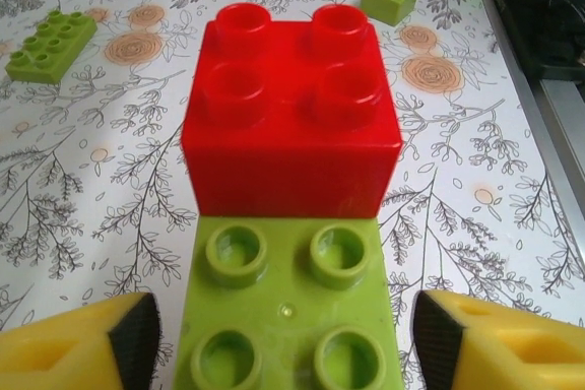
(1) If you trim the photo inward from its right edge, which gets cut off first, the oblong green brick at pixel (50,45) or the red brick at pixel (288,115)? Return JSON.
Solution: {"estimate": "the red brick"}
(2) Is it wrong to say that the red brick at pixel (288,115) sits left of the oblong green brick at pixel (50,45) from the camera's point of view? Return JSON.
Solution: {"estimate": "yes"}
